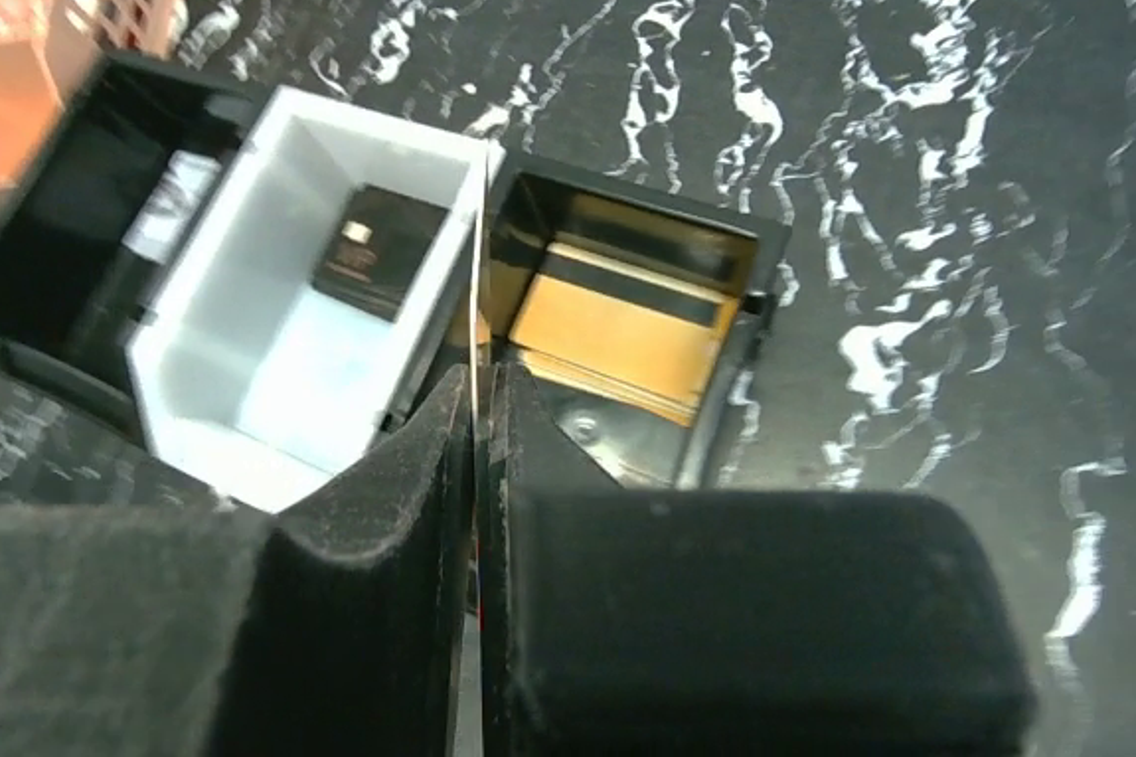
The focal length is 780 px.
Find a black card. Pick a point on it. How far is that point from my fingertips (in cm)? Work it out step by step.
Where the fingertips would meet: at (482, 378), depth ≈ 14.9 cm
Black card: at (368, 267), depth ≈ 40.1 cm
Ahead = object depth - fingertip depth = 40.1 - 14.9 = 25.2 cm
Right of the fingertips ≈ -7.3 cm
Down from the fingertips ≈ -2.8 cm
Distance = √(ahead² + right² + down²) = √(25.2² + (-7.3)² + (-2.8)²) = 26.4 cm
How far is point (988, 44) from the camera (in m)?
0.380
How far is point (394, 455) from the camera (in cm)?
9.5
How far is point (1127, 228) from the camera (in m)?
0.335
